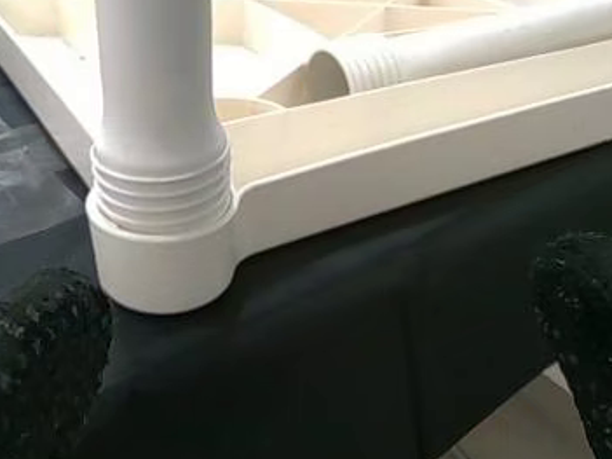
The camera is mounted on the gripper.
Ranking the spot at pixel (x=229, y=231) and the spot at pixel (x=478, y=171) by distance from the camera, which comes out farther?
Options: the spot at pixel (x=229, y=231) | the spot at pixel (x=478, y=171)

the spot at pixel (x=478, y=171)

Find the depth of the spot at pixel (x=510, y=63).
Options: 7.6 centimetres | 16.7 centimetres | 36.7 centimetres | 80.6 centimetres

36.7 centimetres

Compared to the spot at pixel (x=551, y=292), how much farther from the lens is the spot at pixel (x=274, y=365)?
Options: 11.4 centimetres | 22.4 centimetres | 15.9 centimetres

15.9 centimetres

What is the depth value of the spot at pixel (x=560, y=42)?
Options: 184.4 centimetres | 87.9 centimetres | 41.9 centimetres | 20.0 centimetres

41.9 centimetres

